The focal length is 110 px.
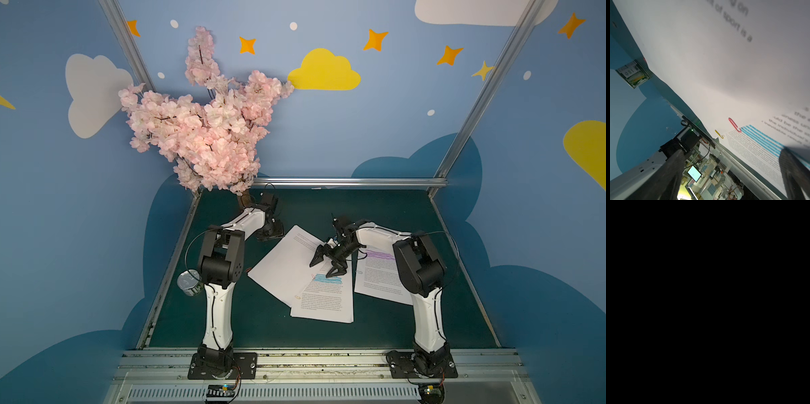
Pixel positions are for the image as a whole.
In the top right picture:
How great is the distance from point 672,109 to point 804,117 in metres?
0.782

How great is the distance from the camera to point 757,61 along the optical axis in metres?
0.052

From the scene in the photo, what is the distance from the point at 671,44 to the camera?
106 millimetres

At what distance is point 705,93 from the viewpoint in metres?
0.133

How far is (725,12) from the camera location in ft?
0.155

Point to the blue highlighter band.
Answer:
(759, 138)

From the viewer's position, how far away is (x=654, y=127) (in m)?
0.745

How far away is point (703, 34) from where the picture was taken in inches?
2.60

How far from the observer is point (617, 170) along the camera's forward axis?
27.57 inches

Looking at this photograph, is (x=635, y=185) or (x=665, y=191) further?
(x=635, y=185)

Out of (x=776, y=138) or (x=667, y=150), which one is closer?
(x=776, y=138)

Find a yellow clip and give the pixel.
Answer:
(721, 136)

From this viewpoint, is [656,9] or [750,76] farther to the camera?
[656,9]

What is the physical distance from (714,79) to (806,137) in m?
0.075

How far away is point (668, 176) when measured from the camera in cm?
8.3

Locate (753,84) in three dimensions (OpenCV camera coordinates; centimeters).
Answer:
(2.7, -0.9, 6.5)

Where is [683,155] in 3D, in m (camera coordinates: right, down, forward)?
(-0.022, 0.045, 0.105)

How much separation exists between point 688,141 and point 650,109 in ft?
1.140

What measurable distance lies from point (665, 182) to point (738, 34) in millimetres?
94
